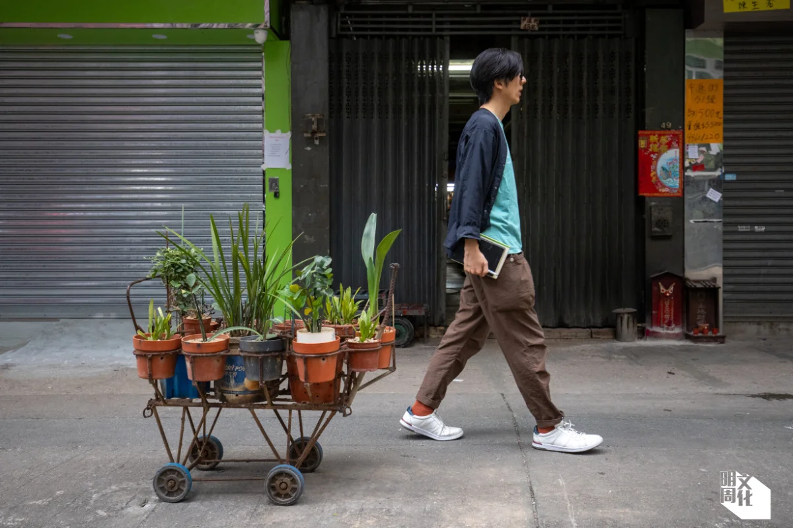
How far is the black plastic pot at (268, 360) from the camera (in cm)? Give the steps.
Endpoints: (254, 335), (254, 380)
Real size: about 20.4 cm
Size in pixels = 380 - 335 = 45 px
Focal length: about 700 px
Distance = focal length * real size / size in pixels = 700 * 20.4 / 45 = 317.3 cm
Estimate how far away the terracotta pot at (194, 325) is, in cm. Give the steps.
Endpoints: (182, 326), (219, 324)
Real size: about 19.4 cm
Size in pixels = sqrt((219 - 182)^2 + (326 - 324)^2) = 37 px
Distance = focal length * real size / size in pixels = 700 * 19.4 / 37 = 367.0 cm
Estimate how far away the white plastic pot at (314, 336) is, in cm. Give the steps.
Endpoints: (295, 337), (335, 334)
Real size: about 17.7 cm
Size in pixels = sqrt((335 - 295)^2 + (337 - 334)^2) = 40 px
Distance = focal length * real size / size in pixels = 700 * 17.7 / 40 = 309.8 cm
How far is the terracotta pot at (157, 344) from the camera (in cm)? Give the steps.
Endpoints: (132, 342), (181, 342)
Real size: about 22.1 cm
Size in pixels = 181 - 132 = 49 px
Distance = focal length * real size / size in pixels = 700 * 22.1 / 49 = 315.7 cm
